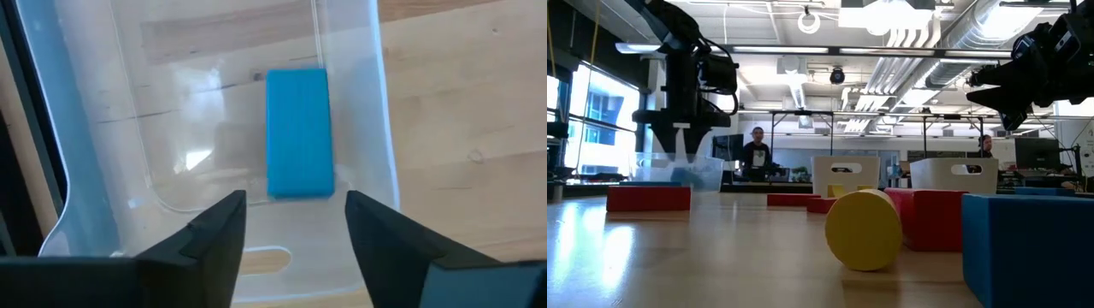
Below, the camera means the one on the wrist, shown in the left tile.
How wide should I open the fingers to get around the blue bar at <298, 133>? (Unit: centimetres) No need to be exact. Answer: 3cm
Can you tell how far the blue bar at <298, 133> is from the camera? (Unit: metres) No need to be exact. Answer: 0.13m
